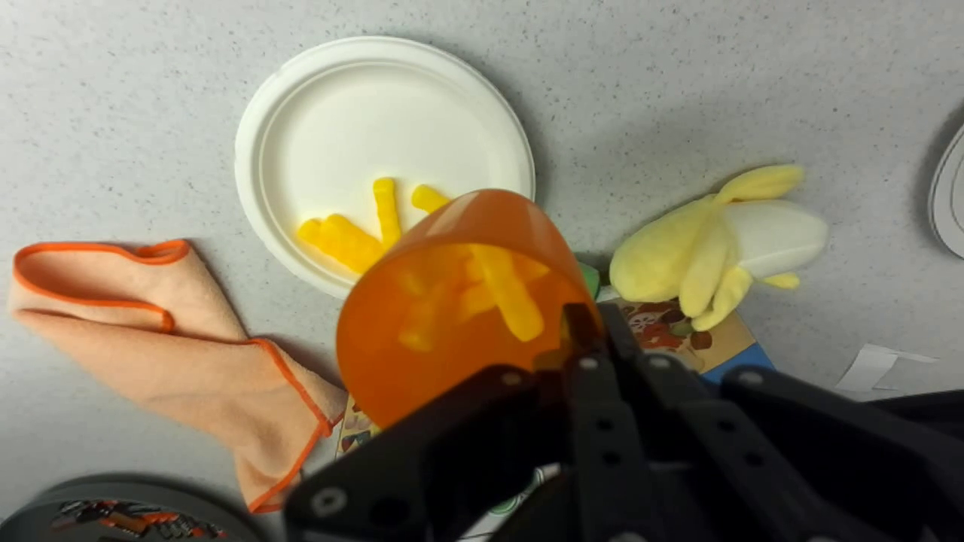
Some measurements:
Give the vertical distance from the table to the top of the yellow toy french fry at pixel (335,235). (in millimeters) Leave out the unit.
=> 16
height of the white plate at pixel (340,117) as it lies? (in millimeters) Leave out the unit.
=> 20
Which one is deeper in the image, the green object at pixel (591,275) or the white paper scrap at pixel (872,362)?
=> white paper scrap
